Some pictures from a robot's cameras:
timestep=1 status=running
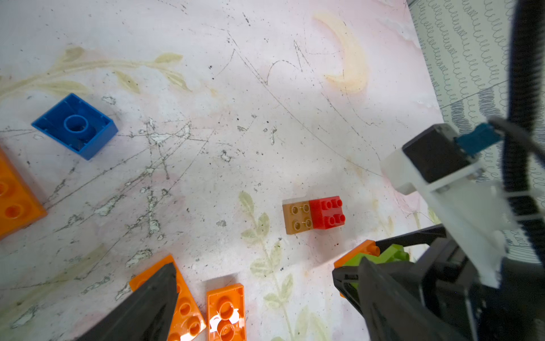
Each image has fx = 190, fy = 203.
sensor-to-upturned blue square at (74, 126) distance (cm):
14.3
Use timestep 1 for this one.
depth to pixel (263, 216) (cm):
21.1
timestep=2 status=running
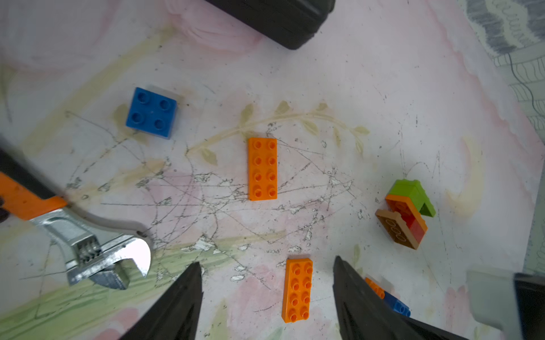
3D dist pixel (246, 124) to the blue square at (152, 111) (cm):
8.8
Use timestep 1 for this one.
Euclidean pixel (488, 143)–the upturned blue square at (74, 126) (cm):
27.9
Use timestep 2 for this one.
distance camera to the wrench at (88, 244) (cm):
14.9
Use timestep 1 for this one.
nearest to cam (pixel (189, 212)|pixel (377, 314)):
pixel (377, 314)
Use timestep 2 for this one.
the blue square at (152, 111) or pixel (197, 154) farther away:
pixel (197, 154)
